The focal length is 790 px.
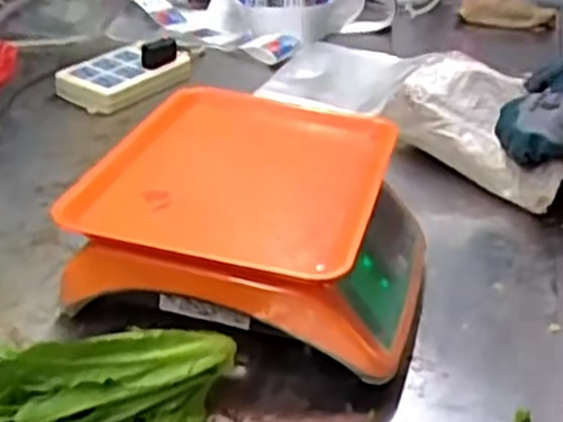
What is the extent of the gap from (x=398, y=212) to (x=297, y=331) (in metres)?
0.207

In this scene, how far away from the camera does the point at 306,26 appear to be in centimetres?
124.8

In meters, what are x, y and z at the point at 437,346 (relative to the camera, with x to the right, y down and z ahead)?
(0.137, 0.119, 0.692)

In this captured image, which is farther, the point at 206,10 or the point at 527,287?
the point at 206,10

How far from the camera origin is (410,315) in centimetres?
70.0

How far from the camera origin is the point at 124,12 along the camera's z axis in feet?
4.290

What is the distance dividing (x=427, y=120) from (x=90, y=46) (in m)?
0.496

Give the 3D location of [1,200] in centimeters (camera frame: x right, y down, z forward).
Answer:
(-29.2, -1.1, 84.4)

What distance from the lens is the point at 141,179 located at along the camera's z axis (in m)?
0.651

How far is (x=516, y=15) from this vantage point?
1379 mm

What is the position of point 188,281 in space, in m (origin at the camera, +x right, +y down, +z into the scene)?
(-0.073, 0.055, 0.627)

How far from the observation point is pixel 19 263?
751 mm

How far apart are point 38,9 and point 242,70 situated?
0.420 m

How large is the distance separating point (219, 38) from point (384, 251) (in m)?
0.623

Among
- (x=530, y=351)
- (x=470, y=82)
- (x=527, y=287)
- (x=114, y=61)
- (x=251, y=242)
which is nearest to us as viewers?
(x=251, y=242)

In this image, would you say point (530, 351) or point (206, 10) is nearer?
point (530, 351)

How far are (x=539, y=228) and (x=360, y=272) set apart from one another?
311 millimetres

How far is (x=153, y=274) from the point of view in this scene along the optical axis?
2.073 ft

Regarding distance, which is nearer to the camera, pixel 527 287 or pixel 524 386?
pixel 524 386

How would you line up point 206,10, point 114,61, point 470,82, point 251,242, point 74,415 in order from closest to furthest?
point 74,415 < point 251,242 < point 470,82 < point 114,61 < point 206,10

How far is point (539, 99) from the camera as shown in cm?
83.6

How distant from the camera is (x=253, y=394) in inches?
24.83

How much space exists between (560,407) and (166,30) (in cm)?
86.7
